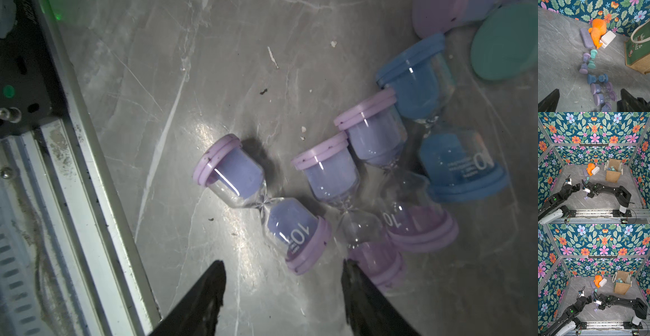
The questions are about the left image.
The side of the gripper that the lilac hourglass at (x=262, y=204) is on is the left.
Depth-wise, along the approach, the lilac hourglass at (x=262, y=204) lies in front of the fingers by 3in.
